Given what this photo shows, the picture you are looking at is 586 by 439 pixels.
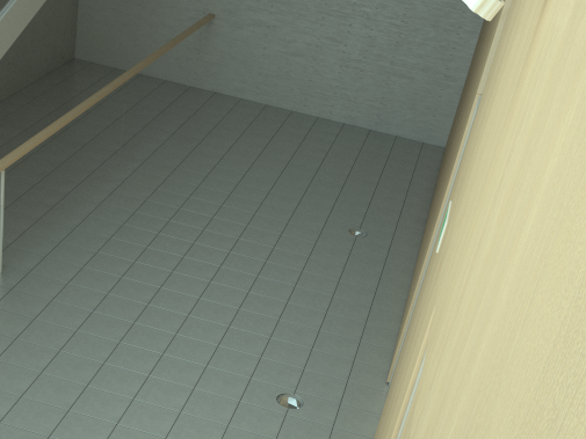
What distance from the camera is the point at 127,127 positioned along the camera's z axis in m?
11.1

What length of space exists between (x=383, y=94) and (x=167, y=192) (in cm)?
381

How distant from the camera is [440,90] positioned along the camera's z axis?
40.6 ft

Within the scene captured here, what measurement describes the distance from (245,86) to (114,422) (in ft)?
24.1

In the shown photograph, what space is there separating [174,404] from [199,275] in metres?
1.98

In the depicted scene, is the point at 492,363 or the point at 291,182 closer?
the point at 492,363

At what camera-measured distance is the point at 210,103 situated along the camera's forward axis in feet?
40.8

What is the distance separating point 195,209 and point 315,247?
118cm

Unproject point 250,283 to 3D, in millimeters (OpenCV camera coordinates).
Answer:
(-347, 511, 8211)

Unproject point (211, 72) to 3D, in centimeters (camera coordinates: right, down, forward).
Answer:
(-101, -171, 1282)

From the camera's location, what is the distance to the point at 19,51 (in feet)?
37.2

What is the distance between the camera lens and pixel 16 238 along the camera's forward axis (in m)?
8.15

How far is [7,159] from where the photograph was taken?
24.0 ft

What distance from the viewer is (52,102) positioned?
37.4 feet

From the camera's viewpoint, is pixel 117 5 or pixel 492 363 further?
pixel 117 5

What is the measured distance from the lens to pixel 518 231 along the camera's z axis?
168 centimetres

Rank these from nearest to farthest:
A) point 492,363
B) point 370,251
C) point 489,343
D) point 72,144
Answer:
point 492,363, point 489,343, point 370,251, point 72,144

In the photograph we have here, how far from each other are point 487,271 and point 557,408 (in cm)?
110

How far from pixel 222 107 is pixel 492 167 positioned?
976cm

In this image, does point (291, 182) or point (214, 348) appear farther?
point (291, 182)

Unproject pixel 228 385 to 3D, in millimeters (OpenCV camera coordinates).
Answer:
(-434, 1101, 6693)

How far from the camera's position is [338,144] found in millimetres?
11947

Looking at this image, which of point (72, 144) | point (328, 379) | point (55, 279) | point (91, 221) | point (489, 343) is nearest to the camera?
point (489, 343)
